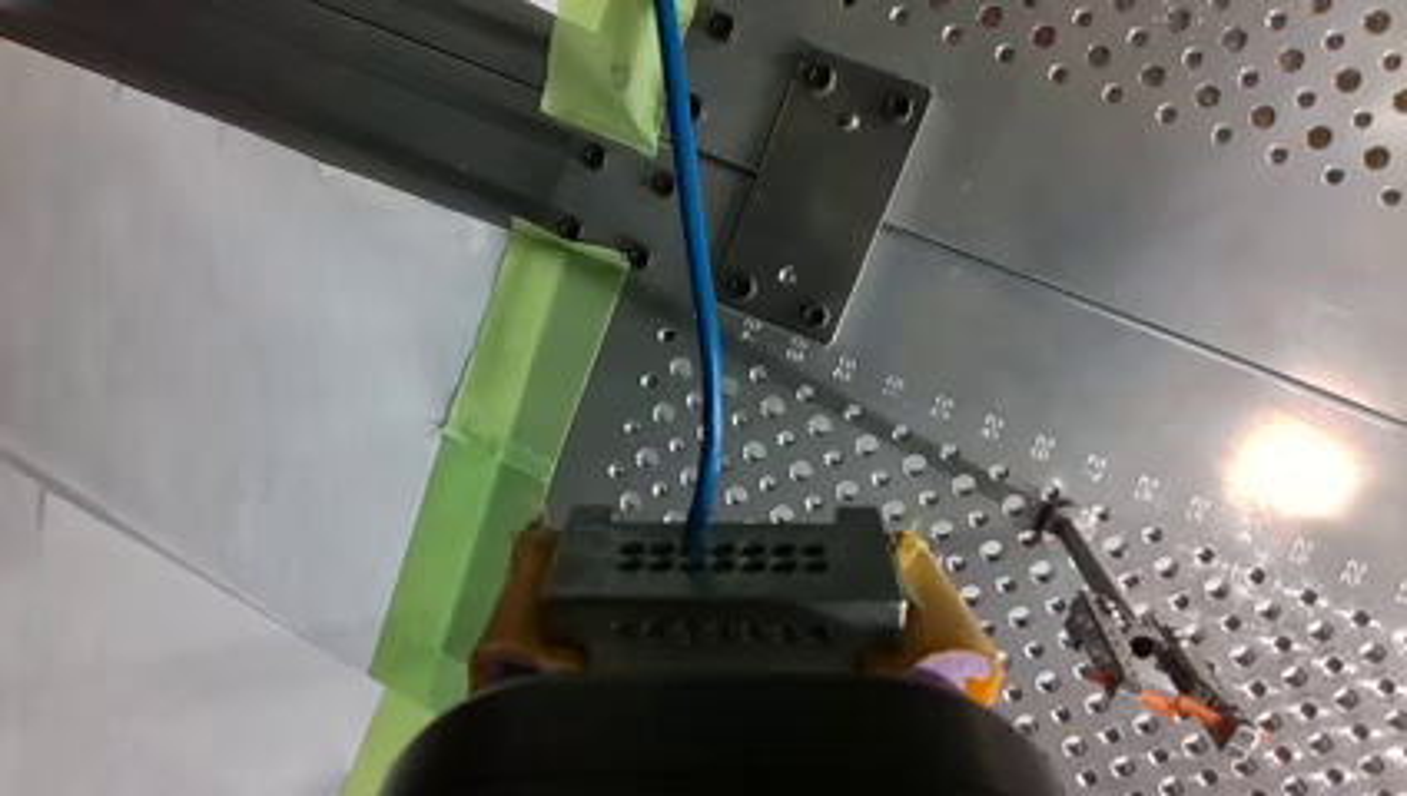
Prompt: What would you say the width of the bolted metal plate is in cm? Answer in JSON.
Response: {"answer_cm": 5.0}

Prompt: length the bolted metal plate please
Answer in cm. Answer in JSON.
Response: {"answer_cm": 9.9}

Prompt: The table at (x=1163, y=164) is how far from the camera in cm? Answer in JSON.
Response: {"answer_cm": 35.7}

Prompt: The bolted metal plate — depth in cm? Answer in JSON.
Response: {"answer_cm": 37.6}

